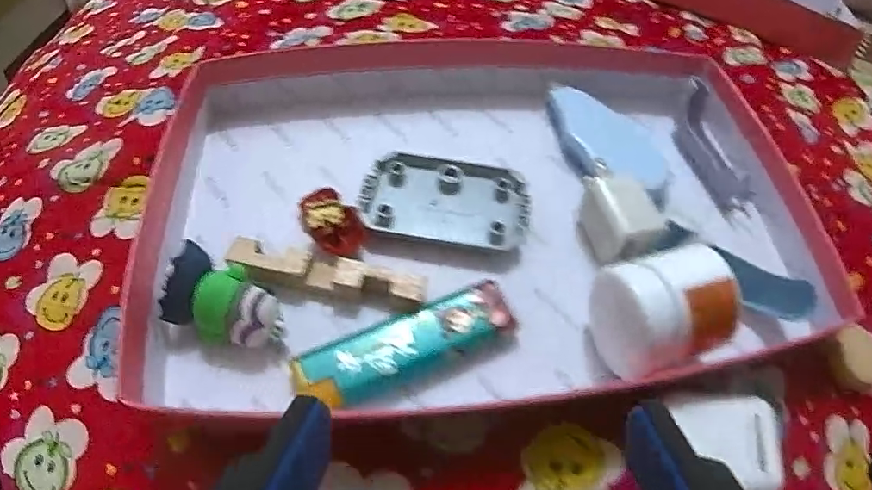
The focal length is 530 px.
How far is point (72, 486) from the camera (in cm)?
13.8
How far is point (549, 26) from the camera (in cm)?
34.6
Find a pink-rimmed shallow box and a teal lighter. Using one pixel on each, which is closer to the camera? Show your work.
Pink-rimmed shallow box: pixel (264, 129), depth ≈ 23.9 cm
Teal lighter: pixel (375, 358), depth ≈ 17.0 cm
Compare the depths: 17.0 < 23.9
Answer: teal lighter
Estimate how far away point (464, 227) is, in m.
0.214
